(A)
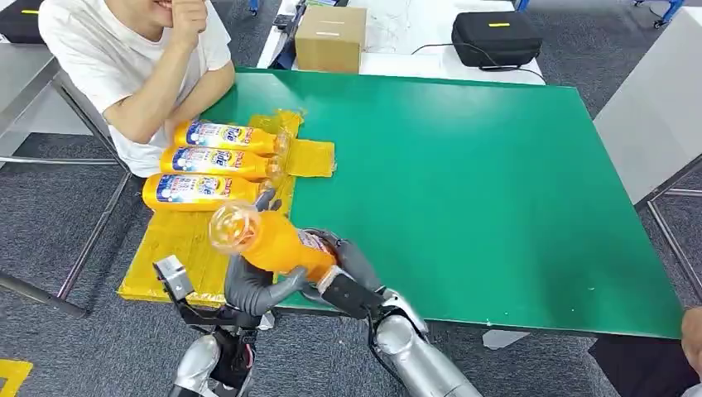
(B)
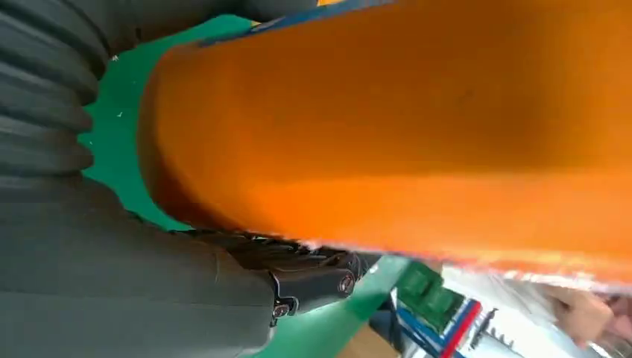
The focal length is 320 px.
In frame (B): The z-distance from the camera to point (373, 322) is 29.4 inches.
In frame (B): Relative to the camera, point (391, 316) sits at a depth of 30.0 inches.
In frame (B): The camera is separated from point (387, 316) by 30.0 inches.
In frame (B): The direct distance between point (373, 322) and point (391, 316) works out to 2.0 inches.
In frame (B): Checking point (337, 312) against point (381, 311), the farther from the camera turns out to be point (381, 311).
